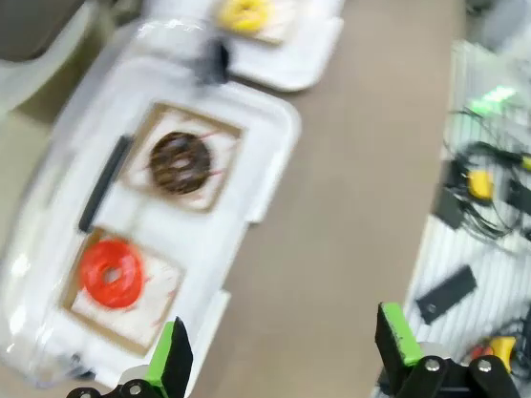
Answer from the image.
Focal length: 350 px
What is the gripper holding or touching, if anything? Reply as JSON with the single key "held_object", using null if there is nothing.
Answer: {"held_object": null}
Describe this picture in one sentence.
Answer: A blurry view from above an open gripper shows toy-like donuts in small square boxes on white trays at the left, with cables and dark and yellow devices on a white ridged surface at the right.
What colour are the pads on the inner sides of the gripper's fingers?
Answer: Bright green
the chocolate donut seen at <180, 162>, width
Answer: I'd say 3.3 inches.
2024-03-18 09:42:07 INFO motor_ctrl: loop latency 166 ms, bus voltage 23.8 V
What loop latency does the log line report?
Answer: The log line reports a loop latency of 166 ms.
